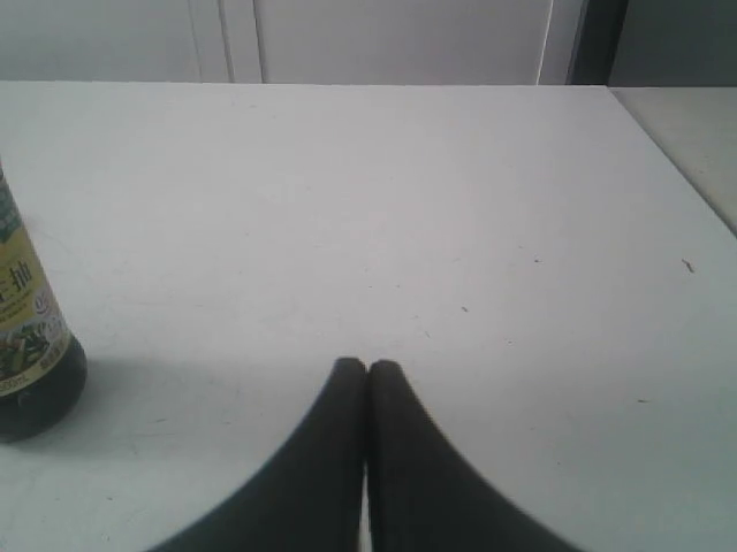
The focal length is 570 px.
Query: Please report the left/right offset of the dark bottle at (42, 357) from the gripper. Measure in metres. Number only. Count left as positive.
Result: 0.154
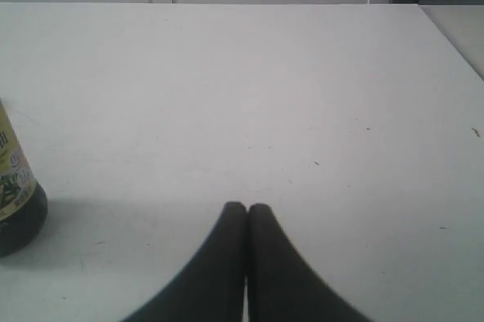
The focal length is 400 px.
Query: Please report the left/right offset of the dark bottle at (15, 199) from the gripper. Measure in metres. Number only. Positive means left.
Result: 0.154
